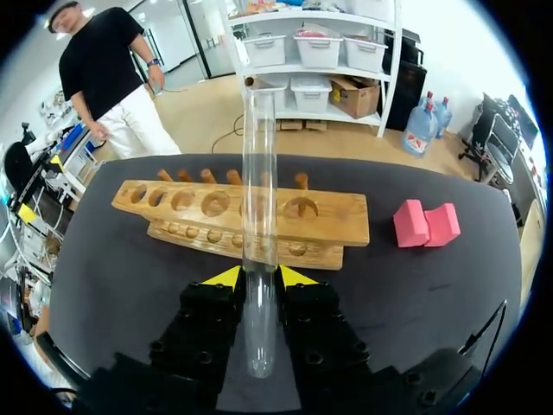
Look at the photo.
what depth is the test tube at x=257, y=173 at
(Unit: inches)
Roughly 4.0 inches
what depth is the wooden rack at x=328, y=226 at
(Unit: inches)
Roughly 4.1 inches
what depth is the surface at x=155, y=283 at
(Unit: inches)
Roughly 7.1 inches
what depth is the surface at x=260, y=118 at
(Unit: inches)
Roughly 4.1 inches
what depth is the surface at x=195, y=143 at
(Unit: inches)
Roughly 64.6 inches
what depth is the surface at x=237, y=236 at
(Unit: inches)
Roughly 7.3 inches
